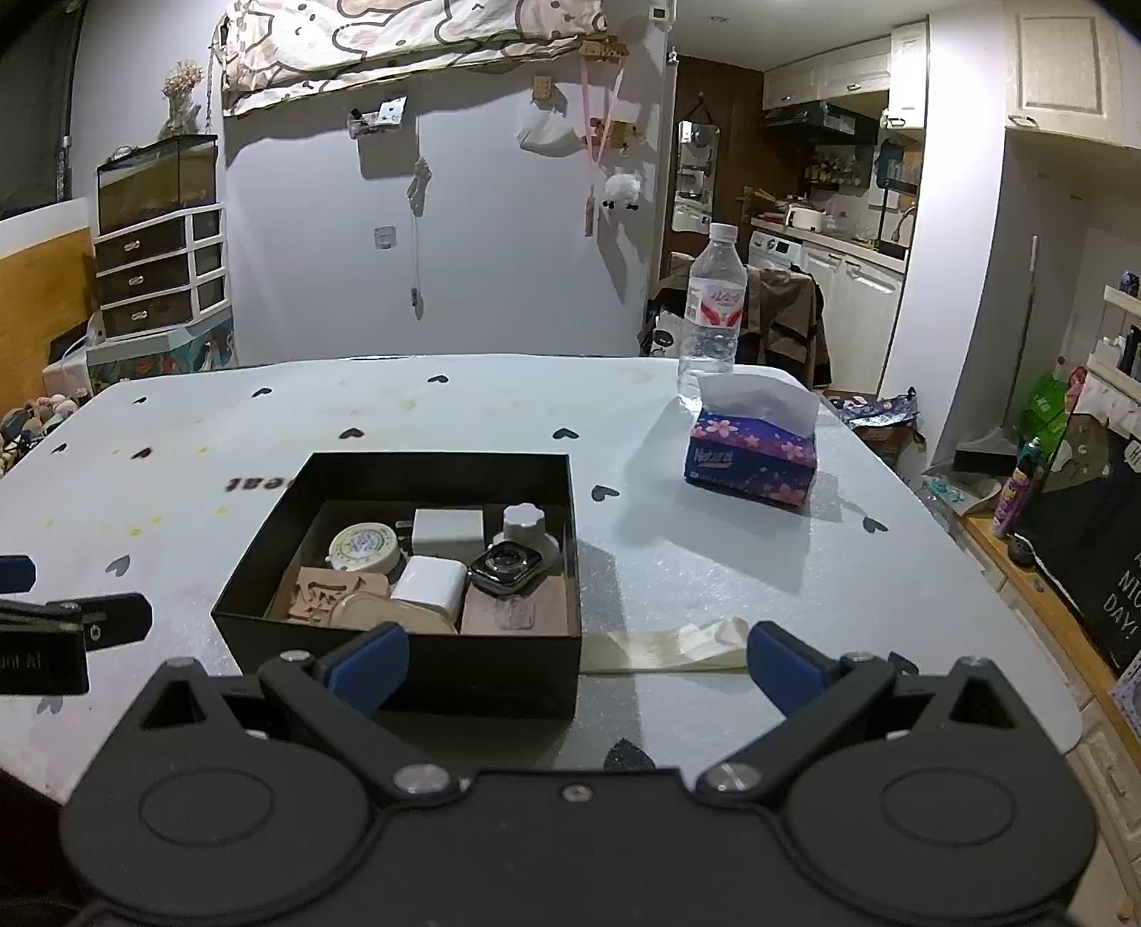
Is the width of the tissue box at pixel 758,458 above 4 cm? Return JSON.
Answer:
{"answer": true}
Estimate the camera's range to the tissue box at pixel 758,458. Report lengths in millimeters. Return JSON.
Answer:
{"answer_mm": 443}
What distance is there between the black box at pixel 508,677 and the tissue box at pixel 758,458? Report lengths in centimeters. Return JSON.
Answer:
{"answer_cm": 29.8}
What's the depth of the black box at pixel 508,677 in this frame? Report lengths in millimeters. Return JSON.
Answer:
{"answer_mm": 246}
